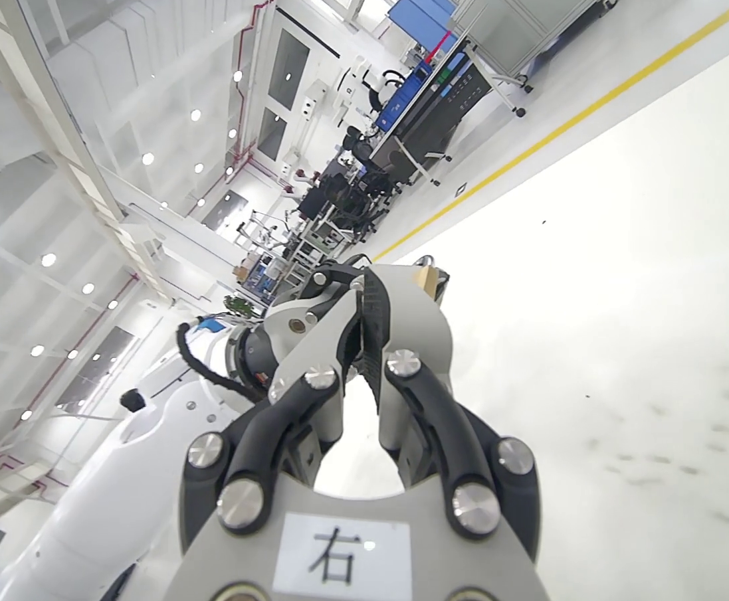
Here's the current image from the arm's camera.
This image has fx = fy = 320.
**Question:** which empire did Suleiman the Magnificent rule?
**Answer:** The Ottoman Empire

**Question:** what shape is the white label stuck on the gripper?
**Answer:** Rectangular

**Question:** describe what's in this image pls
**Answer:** A wrist camera view of a grey and black two-finger gripper over a smooth white surface, with a white robot arm at left and a bright, tilted workshop with equipment behind.

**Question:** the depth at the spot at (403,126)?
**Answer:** ~3.00 m.

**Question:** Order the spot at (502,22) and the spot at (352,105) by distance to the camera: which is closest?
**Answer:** The spot at (502,22).

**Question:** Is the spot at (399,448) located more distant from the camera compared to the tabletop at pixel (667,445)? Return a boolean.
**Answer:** False

